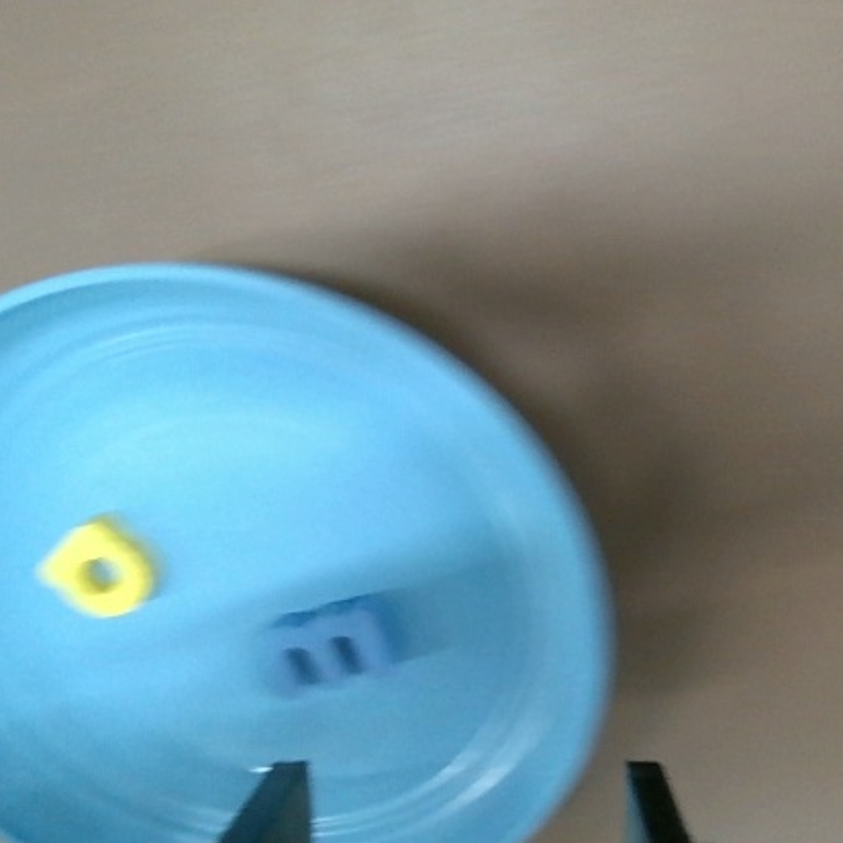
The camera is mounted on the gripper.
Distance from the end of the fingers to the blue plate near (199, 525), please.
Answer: 0.106 meters
